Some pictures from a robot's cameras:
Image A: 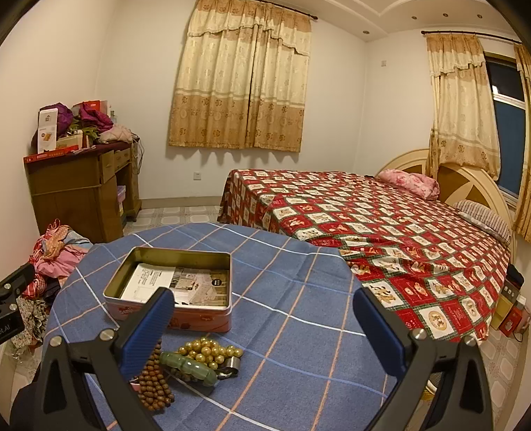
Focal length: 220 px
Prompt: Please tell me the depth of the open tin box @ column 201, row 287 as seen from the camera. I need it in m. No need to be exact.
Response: 0.4 metres

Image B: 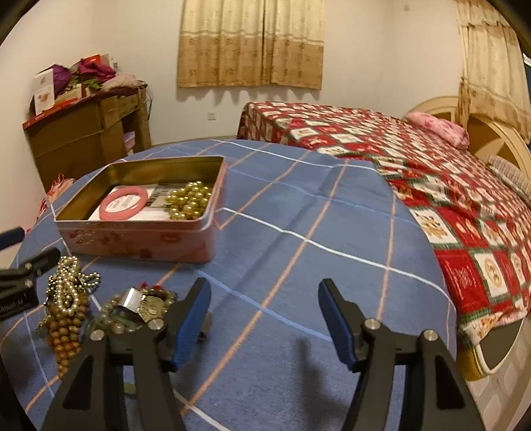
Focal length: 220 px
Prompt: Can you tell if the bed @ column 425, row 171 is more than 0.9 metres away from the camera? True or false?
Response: false

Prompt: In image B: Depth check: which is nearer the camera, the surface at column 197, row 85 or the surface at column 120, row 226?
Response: the surface at column 120, row 226

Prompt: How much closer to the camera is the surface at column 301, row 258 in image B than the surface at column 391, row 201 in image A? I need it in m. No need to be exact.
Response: 1.0 metres

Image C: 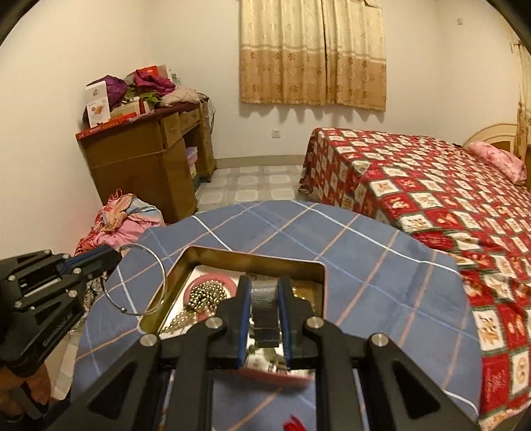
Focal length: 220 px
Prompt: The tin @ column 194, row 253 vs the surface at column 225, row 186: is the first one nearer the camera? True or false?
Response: true

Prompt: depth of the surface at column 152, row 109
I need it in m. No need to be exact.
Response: 1.2 metres

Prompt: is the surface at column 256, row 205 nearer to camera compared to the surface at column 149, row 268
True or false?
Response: false

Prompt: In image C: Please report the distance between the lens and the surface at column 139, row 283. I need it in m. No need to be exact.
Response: 0.3 metres

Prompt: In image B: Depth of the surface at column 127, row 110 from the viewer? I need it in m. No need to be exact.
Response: 1.2 metres

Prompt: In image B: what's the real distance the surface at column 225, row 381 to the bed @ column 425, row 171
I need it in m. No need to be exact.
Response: 0.6 metres

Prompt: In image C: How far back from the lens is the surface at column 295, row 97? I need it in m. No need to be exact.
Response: 1.8 metres

